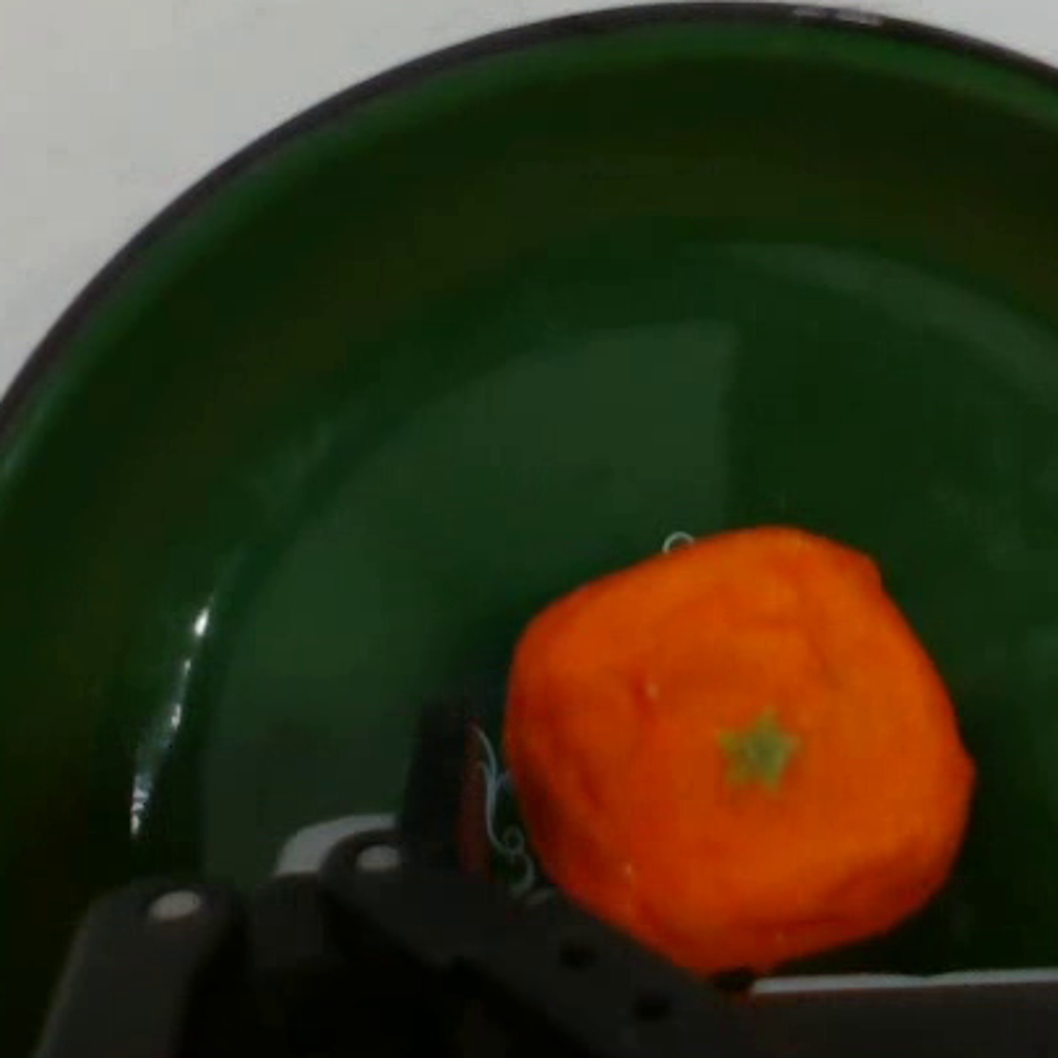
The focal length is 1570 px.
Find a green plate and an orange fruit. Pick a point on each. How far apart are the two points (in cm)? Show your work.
Green plate: at (590, 287), depth ≈ 24.7 cm
Orange fruit: at (741, 764), depth ≈ 18.5 cm
Offset across the image ≈ 6.8 cm
Depth offset = 24.7 - 18.5 = 6.2 cm
Straight-line distance = sqrt(offset across the image^2 + depth offset^2) = sqrt(6.8^2 + 6.2^2) = 9.2 cm
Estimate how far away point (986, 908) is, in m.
0.228
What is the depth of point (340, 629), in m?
0.243
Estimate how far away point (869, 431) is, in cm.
24.1
